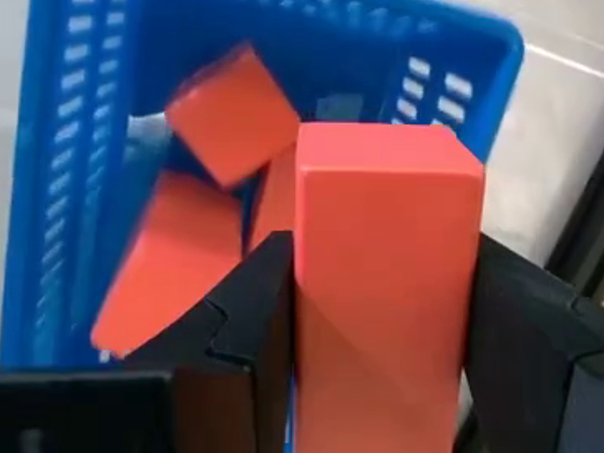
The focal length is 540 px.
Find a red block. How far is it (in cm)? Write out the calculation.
Position in the image: (390, 178)
Edges: (297, 295), (468, 300)
Apparent size = √((468 - 297)² + (300 - 295)²) = 171 px
Actual size ≈ 2.8 cm
Distance from the camera = focal length · actual size / apparent size = 540 · 2.8 / 171 = 8.8 cm
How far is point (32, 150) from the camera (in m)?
0.126
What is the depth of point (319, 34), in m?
0.185
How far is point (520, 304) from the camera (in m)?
0.075
